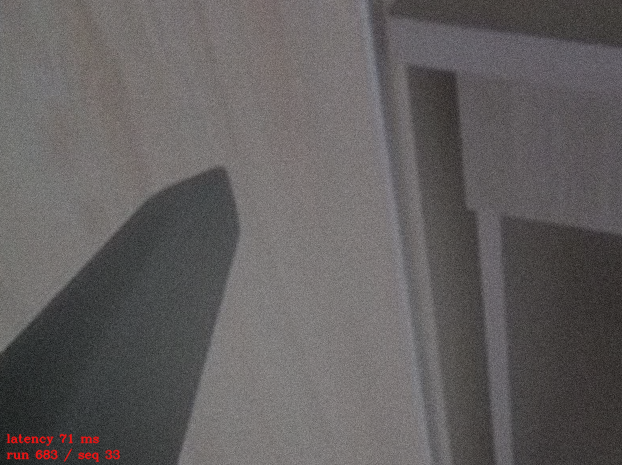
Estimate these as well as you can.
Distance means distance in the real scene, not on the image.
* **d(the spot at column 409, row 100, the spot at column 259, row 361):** 31 cm
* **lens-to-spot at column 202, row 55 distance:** 58 cm
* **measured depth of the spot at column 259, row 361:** 81 cm
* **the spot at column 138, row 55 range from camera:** 60 cm
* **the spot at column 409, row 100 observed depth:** 56 cm
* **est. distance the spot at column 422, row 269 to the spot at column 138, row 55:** 21 cm
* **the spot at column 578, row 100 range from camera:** 52 cm
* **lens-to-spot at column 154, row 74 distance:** 61 cm
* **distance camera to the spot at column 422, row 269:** 66 cm
